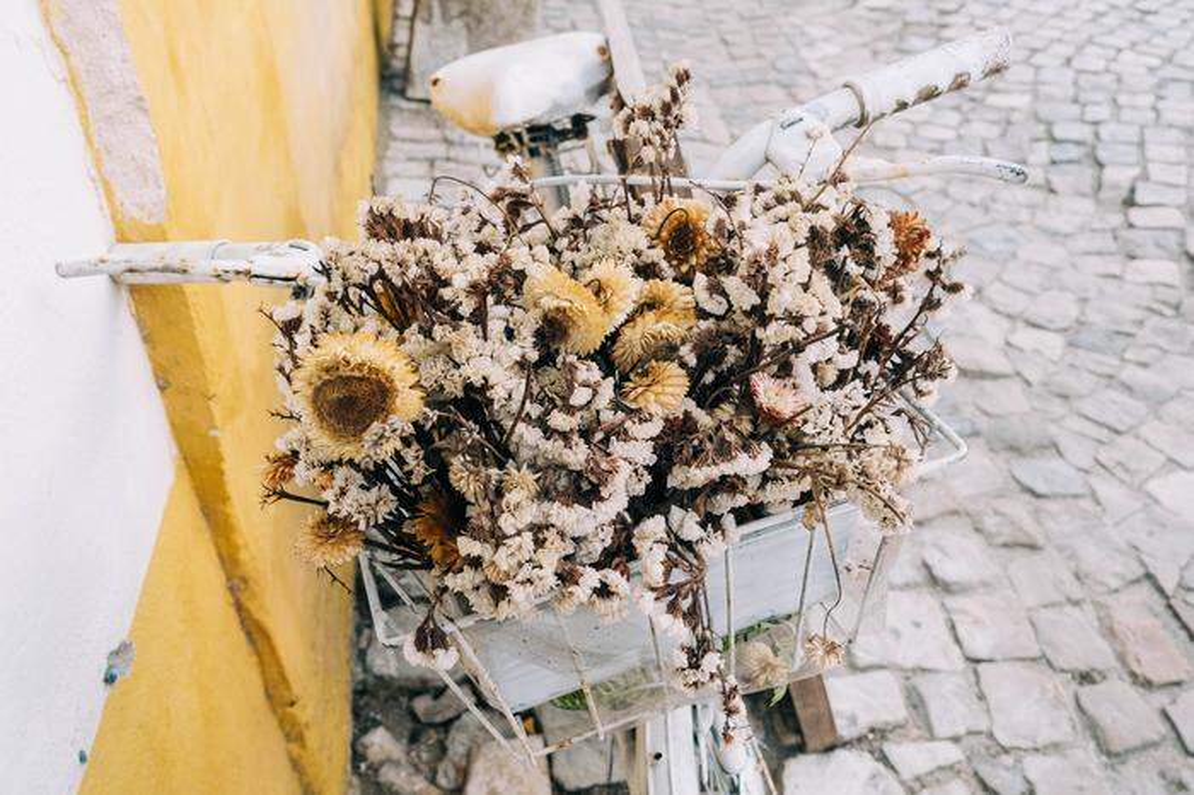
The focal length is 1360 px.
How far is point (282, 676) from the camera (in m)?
1.076
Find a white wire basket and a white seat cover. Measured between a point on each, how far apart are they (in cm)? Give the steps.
White wire basket: pixel (637, 652), depth: about 84.2 cm
White seat cover: pixel (522, 82), depth: about 128.7 cm
Gap in the image plane: about 46.5 cm
Depth gap = 128.7 - 84.2 = 44.5 cm
Total distance = sqrt(gap in the image plane^2 + depth gap^2) = sqrt(46.5^2 + 44.5^2) = 64.4 cm
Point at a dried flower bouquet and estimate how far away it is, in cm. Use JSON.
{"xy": [608, 386], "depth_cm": 71.6}
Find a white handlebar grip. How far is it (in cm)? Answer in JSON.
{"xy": [930, 74], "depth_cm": 99.4}
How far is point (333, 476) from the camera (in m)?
0.741
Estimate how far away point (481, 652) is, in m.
0.798
